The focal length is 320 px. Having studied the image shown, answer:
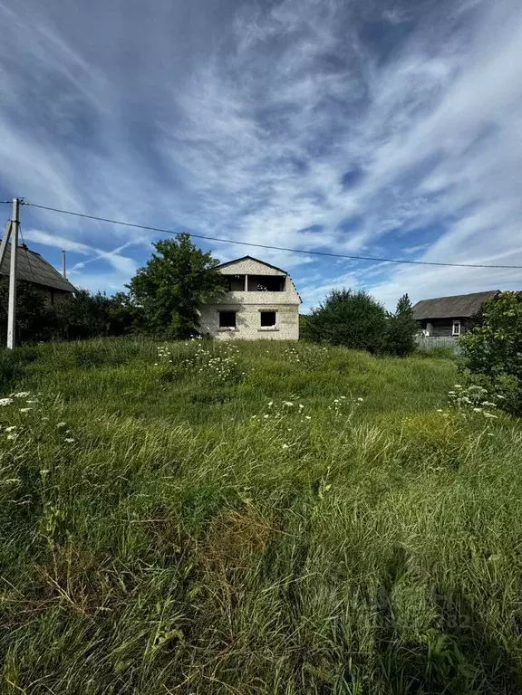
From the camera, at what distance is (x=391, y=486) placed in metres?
2.96

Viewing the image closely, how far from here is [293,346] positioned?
50.4 ft

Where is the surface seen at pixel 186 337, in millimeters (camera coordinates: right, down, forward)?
(-4357, -555, 18891)

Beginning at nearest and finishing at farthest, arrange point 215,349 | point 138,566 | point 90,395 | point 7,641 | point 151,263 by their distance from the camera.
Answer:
1. point 7,641
2. point 138,566
3. point 90,395
4. point 215,349
5. point 151,263

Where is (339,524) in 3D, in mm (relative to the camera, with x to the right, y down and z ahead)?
(572, 1293, 2365)

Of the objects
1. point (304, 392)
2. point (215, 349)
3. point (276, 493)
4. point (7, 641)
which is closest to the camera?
point (7, 641)

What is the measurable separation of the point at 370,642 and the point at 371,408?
5046 millimetres

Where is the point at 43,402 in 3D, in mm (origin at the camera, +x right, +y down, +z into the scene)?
(-2964, 749, 4426)

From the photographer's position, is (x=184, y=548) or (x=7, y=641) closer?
(x=7, y=641)

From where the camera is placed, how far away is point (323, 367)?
10.7 meters

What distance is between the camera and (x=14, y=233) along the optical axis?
1026 centimetres

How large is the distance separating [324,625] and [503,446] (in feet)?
10.6

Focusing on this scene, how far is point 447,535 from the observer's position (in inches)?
90.2

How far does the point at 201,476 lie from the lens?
9.19 ft

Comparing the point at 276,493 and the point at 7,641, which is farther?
the point at 276,493

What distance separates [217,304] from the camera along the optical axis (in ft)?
70.0

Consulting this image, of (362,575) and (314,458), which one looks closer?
(362,575)

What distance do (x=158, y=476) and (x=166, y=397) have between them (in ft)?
13.8

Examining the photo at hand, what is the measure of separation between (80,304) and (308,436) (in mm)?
17697

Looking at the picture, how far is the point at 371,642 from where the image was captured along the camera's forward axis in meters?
1.64

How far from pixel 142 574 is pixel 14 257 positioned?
463 inches

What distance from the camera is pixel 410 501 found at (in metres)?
2.62

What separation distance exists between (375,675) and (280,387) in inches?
267
